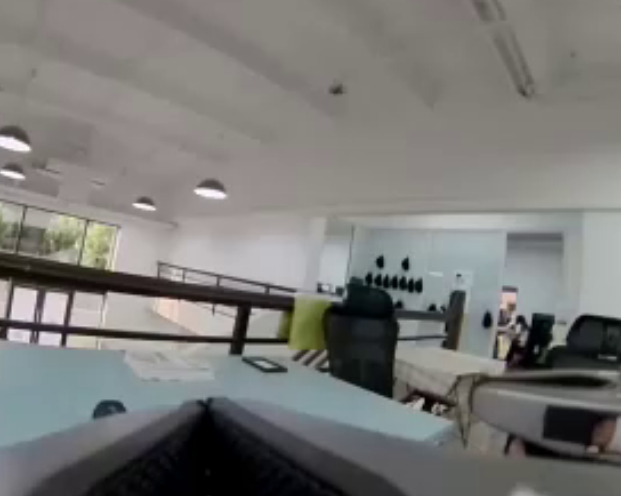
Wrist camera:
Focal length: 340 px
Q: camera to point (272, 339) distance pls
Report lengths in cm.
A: ~167.2 cm
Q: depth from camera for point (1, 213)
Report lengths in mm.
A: ~4339 mm
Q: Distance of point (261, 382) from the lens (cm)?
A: ~107.3 cm
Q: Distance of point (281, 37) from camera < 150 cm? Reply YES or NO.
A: NO
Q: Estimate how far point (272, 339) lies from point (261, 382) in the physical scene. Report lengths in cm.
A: ~59.9 cm
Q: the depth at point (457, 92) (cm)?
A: ~416.0 cm
